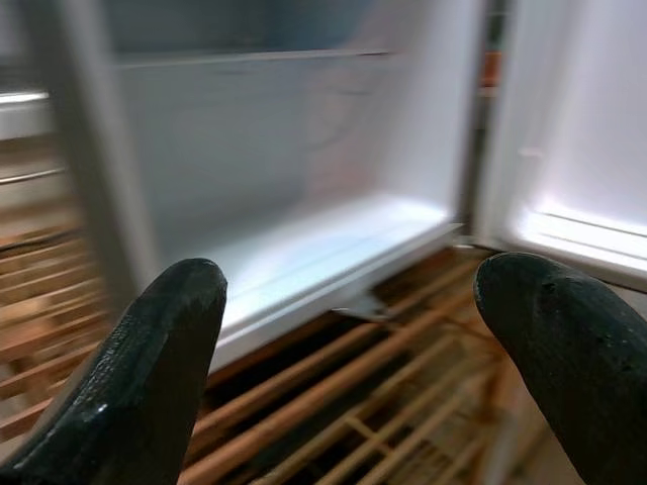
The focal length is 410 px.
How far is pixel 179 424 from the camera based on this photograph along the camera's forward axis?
0.072 metres

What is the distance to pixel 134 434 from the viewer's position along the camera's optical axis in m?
0.058

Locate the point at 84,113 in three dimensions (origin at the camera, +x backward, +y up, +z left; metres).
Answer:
(-0.225, 0.069, 0.132)

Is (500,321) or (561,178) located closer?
(500,321)

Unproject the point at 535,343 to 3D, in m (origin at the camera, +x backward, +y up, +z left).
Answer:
(-0.080, -0.021, -0.042)

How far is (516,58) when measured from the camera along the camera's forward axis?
36.7cm

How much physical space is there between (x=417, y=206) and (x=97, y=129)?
0.391m

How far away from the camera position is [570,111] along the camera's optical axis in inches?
15.30

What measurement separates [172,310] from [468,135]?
446 millimetres

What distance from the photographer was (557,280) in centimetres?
7.6

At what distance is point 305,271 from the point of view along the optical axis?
41.1 cm

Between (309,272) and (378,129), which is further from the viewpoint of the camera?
(378,129)

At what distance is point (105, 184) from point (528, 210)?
38.9cm

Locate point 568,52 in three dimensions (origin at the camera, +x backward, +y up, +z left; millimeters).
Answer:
(-362, 166, -219)

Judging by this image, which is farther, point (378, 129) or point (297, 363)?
point (378, 129)

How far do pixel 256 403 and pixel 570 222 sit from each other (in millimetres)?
341

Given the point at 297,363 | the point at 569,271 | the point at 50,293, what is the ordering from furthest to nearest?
the point at 50,293 → the point at 297,363 → the point at 569,271

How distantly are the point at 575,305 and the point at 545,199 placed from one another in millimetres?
416

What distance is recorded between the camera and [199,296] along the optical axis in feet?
0.272

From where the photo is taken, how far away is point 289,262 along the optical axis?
42.7 cm

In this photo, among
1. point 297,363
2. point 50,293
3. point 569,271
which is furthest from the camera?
point 50,293

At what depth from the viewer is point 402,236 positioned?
46.9 cm
